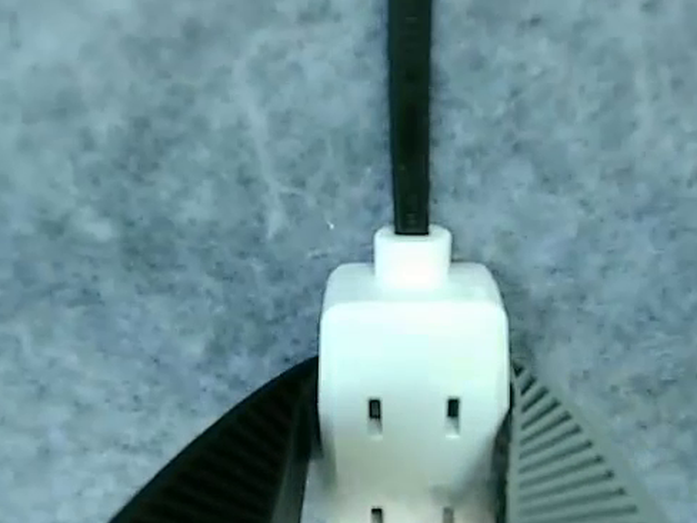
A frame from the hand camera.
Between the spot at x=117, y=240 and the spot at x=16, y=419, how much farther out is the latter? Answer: 0.8 in, approximately.
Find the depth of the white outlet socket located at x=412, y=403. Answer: Approximately 4.2 in.
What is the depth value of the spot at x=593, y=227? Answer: 4.4 in, roughly.
